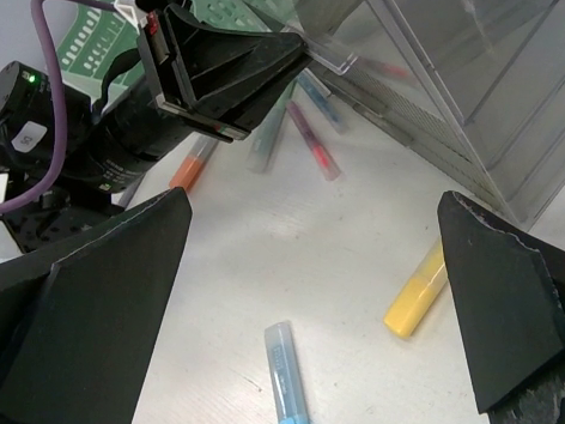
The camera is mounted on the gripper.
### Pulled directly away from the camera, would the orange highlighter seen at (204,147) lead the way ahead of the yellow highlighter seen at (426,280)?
yes

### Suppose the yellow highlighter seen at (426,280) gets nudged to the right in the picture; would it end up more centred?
no

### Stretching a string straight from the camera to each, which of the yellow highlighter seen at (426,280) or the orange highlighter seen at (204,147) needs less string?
the yellow highlighter

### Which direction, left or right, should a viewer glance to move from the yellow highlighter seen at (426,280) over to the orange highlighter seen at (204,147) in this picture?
left

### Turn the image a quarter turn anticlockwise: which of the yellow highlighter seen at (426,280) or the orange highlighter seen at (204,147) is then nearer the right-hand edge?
the yellow highlighter

